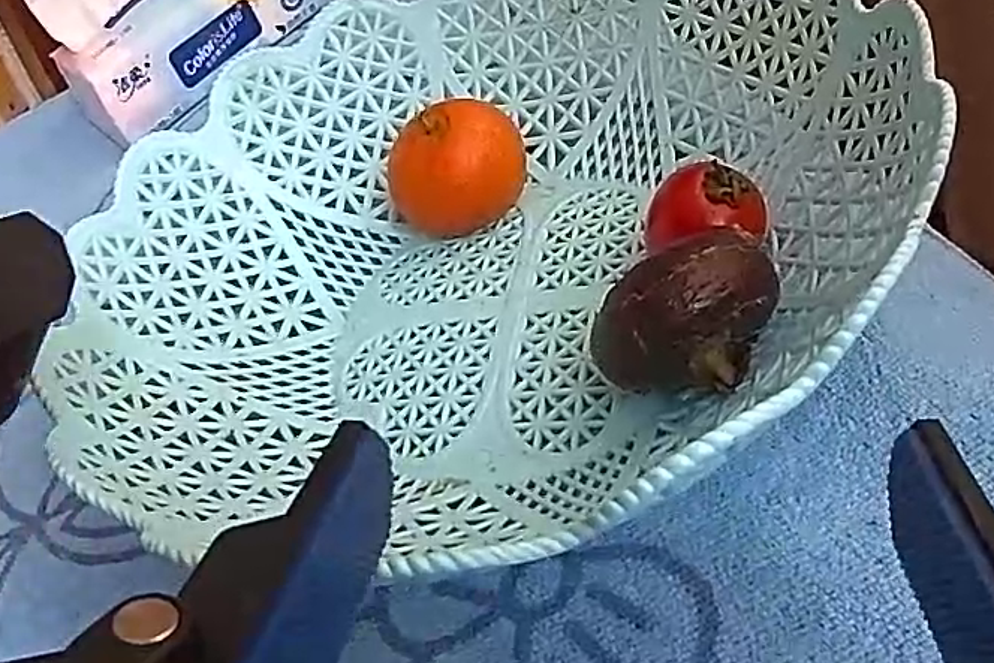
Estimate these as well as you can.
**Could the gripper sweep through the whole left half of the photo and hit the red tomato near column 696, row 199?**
no

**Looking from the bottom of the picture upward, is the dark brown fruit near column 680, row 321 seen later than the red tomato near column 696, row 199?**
no

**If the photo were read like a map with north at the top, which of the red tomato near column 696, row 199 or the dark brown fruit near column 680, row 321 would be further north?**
the red tomato

